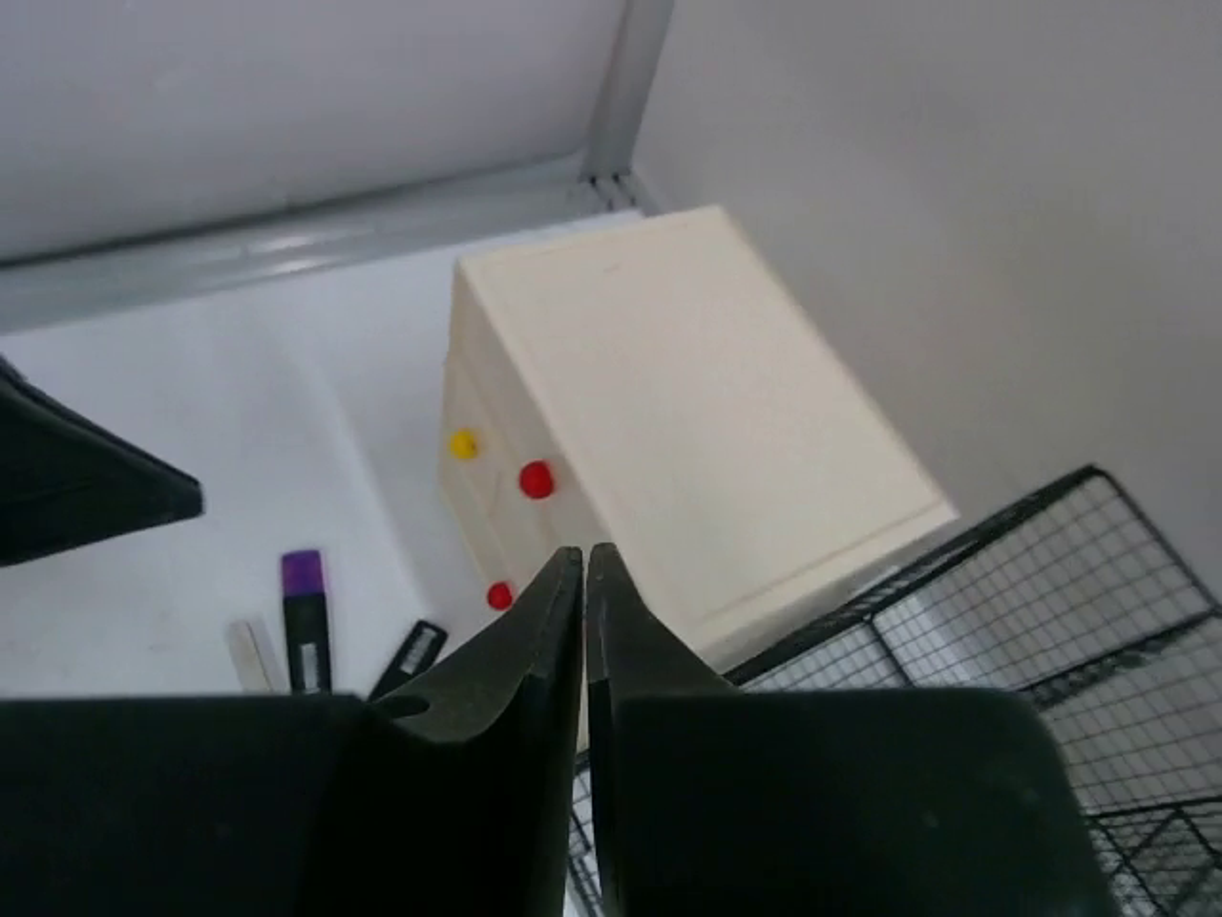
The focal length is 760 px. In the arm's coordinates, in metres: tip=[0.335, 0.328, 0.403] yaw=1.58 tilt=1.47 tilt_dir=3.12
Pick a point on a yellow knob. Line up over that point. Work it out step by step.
Yellow knob: at (464, 447)
Spot straight below the gripper: (440, 833)
Offset right in the image ≈ -0.018 m (measured parallel to the ground, though from here the point appears right of the landing spot)
Offset up in the image ≈ 0.198 m
Image right, in the arm's axes = (cos(yaw), sin(yaw)) = (cos(1.58), sin(1.58)) = (-0.009, 1.000)
Image up, in the arm's axes = (-sin(yaw), cos(yaw)) = (-1.000, -0.009)
Move = offset right * image right + offset up * image up = -0.018 * (-0.009, 1.000) + 0.198 * (-1.000, -0.009) = (-0.198, -0.020) m
Goal = tip + move = (0.335, 0.328) + (-0.198, -0.020) = (0.137, 0.308) m
Distance to move = sqrt((-0.198)^2 + (-0.020)^2) = 0.199 m
Lined up already (within 0.02 m)? 0.199 >= 0.02, so no
